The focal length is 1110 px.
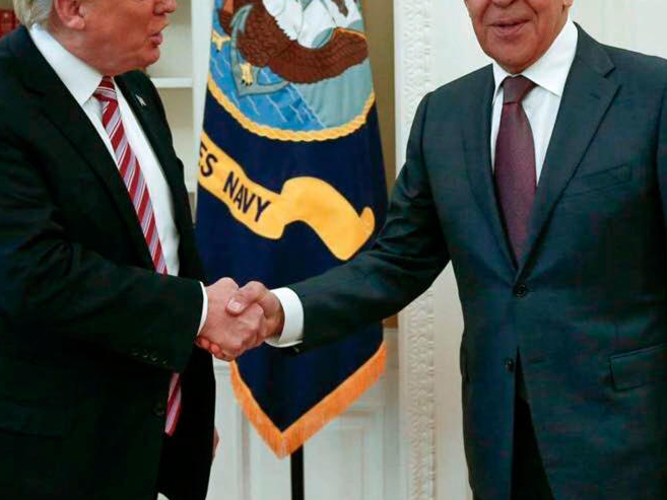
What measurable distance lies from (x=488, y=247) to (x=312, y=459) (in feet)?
5.19

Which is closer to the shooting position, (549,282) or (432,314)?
(549,282)

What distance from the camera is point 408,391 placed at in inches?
121

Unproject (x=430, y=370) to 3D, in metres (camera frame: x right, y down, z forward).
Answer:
(0.27, 0.33, 3.06)

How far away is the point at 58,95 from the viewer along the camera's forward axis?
1.75 m

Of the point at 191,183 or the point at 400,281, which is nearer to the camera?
the point at 400,281

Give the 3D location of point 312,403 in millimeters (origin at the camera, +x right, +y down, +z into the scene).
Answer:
(-55, 396, 2887)

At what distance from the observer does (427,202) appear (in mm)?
2113

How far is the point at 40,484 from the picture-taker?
1.74 metres

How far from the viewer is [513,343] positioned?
184 cm

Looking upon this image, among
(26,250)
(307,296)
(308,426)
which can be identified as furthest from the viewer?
(308,426)

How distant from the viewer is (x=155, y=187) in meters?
1.92

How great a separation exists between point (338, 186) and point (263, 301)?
0.73m

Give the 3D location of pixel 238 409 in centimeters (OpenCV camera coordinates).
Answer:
(-28, 47, 328)

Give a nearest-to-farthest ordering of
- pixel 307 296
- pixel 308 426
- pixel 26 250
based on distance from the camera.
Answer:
pixel 26 250 < pixel 307 296 < pixel 308 426

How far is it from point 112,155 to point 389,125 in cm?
156

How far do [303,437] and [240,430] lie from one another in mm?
426

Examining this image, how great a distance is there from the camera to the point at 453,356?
303 centimetres

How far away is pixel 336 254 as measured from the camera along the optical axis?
111 inches

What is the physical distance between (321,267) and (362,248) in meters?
0.12

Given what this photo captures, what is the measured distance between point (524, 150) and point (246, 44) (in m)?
1.14

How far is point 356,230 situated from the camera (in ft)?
9.22
